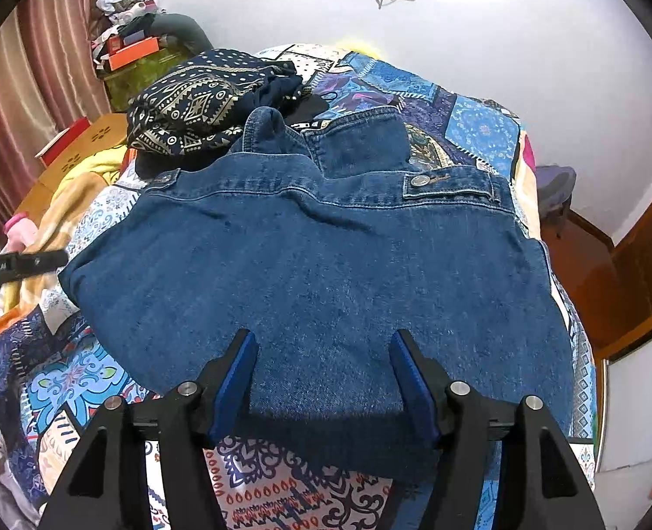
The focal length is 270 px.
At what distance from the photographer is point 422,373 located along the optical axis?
0.266ft

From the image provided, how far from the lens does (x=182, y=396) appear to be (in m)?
0.07

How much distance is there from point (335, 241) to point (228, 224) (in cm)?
8.9

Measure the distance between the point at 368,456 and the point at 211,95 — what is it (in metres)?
0.34

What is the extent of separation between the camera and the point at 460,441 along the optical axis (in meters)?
0.05

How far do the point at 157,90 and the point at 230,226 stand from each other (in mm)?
241

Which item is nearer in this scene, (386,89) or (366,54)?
(386,89)

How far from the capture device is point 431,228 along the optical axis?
0.18 meters

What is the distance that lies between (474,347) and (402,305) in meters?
0.05

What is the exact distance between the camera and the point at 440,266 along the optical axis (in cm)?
15.9

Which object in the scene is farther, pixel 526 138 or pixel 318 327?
pixel 526 138

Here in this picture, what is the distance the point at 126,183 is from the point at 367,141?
1.309 ft

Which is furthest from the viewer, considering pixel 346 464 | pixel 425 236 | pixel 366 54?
pixel 366 54

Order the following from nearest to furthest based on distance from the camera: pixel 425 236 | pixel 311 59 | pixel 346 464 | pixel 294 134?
pixel 346 464
pixel 425 236
pixel 294 134
pixel 311 59

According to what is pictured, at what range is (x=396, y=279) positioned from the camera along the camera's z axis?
0.16 metres

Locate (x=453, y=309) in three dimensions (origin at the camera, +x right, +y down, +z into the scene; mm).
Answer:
(74, 25, 141)

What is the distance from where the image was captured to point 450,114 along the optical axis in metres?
0.50

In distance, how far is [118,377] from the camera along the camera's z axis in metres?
0.15

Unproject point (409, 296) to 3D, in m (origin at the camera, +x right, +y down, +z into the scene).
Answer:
(0.048, 0.018, 0.149)

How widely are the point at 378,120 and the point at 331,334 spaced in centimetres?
20.7

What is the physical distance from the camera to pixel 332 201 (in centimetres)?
20.6

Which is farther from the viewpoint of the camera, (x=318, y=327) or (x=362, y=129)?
(x=362, y=129)

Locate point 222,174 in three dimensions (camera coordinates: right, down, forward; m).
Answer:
(-0.100, -0.088, 0.238)
